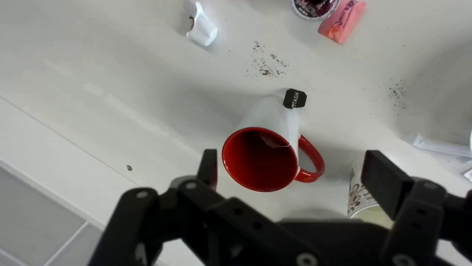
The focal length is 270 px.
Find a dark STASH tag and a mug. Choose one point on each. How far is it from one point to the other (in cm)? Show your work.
Dark STASH tag: at (294, 98), depth ≈ 36.5 cm
Mug: at (254, 166), depth ≈ 34.6 cm
Offset in the image plane ≈ 10.6 cm
Depth offset = 36.5 − 34.6 = 1.9 cm
Straight-line distance = √(offset in the image plane² + depth offset²) = √(10.6² + 1.9²) = 10.8 cm
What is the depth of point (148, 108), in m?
0.448
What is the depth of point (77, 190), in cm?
49.0
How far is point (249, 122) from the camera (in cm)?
30.7
